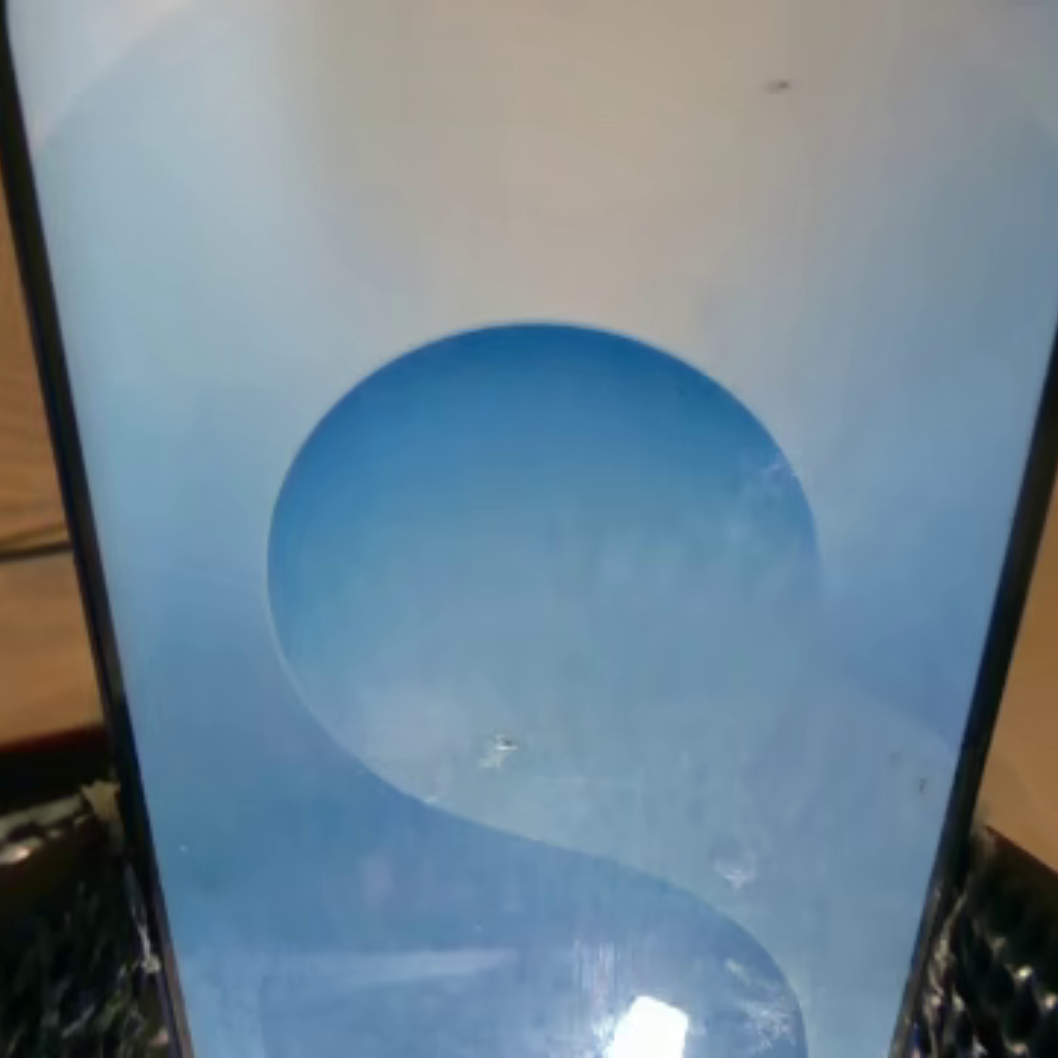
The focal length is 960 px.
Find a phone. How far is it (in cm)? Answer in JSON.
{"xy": [559, 298], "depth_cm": 6.5}
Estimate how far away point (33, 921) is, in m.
0.08
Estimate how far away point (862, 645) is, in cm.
7.5
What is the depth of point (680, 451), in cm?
6.9
